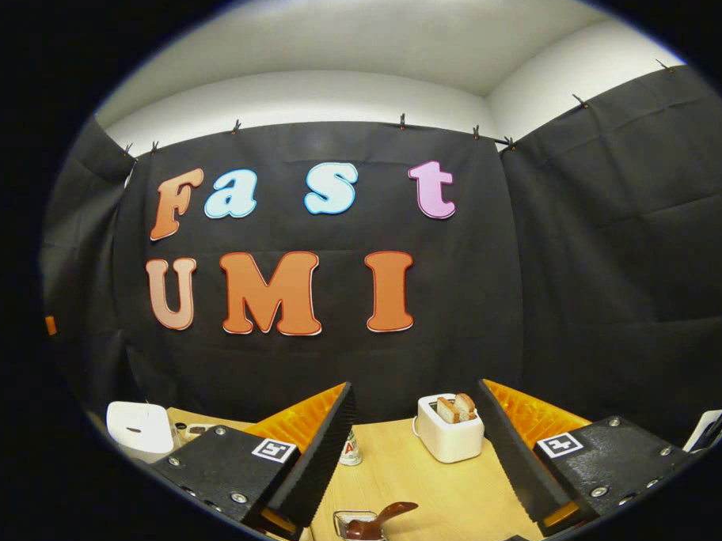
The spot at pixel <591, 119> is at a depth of 457 mm.
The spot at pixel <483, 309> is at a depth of 881 mm.
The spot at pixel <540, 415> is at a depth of 76 mm.
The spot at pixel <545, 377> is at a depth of 688 mm.
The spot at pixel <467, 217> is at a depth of 944 mm.
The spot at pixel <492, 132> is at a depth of 1570 mm.
